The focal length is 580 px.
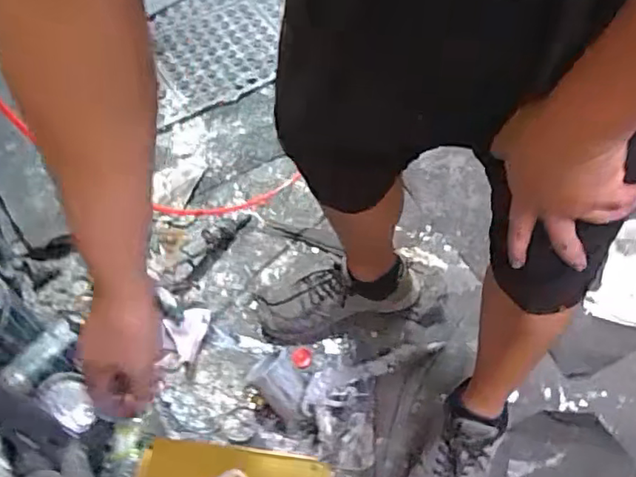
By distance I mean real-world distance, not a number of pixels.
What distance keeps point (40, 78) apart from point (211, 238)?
0.789 metres

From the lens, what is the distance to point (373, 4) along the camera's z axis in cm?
49.7

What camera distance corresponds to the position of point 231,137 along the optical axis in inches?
52.76

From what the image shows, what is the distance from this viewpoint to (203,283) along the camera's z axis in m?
1.113

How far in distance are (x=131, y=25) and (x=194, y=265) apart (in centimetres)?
76.4

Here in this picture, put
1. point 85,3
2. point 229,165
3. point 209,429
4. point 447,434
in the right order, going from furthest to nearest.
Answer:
point 229,165 > point 209,429 > point 447,434 > point 85,3

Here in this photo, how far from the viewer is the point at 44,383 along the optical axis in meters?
0.889

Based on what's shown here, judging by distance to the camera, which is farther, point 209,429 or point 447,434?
point 209,429

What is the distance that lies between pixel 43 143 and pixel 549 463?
0.858m

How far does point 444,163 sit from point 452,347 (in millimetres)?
402

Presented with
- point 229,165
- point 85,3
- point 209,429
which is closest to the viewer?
point 85,3

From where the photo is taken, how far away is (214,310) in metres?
1.083

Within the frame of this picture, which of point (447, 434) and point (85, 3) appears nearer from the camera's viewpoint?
point (85, 3)

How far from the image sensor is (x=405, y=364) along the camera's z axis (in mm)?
988

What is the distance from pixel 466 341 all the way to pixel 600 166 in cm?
63.1

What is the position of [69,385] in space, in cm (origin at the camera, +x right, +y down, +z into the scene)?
(-39.8, 23.9, 91.3)

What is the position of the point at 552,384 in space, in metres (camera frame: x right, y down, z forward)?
(0.400, 0.253, 0.968)

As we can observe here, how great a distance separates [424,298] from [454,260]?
12.4 cm

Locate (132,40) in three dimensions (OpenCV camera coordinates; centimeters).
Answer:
(-12.0, -12.4, 40.1)

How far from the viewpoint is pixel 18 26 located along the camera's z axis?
0.363m

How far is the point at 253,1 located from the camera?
1596 mm

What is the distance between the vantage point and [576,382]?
3.181ft
